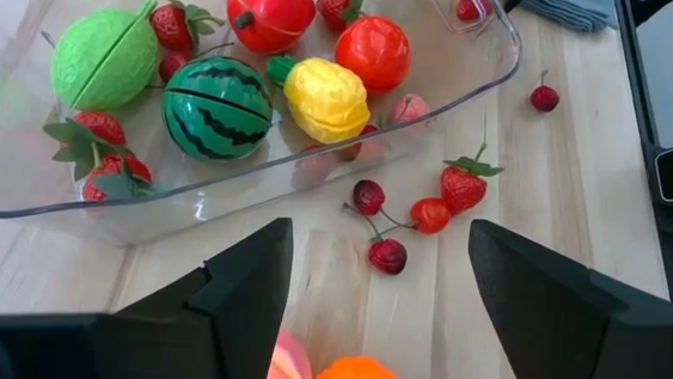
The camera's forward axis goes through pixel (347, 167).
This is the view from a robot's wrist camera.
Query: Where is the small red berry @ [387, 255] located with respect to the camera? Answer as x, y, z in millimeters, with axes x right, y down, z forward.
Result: 25, 53, 237
